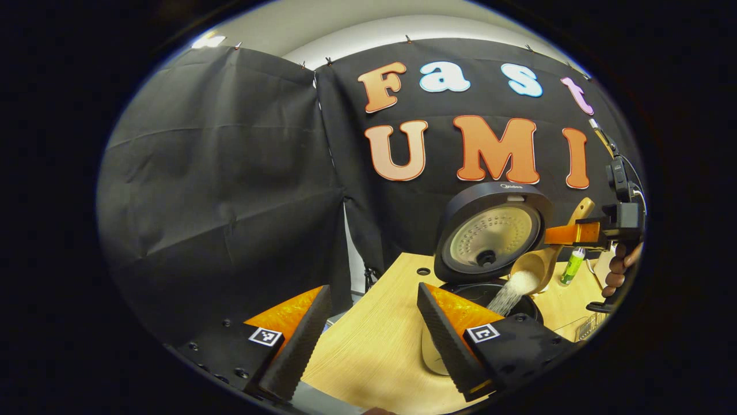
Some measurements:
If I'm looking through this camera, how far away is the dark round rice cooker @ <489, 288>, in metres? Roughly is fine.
The dark round rice cooker @ <489, 288> sits about 0.31 m away.
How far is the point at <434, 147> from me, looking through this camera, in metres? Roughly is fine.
Approximately 0.73 m.
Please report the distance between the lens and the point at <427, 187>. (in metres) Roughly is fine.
It's about 0.83 m away.
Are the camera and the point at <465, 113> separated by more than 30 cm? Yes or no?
Yes
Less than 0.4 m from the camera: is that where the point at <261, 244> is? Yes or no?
No
